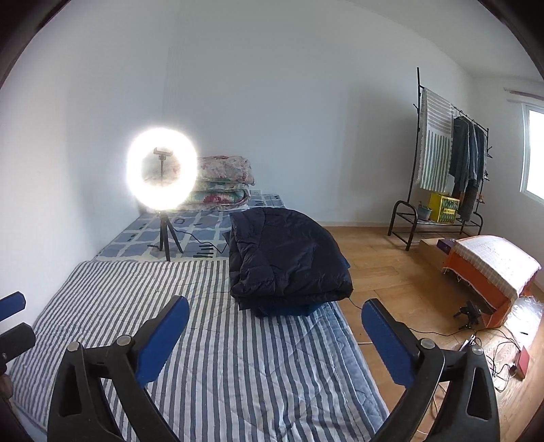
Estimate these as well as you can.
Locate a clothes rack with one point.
[416, 147]
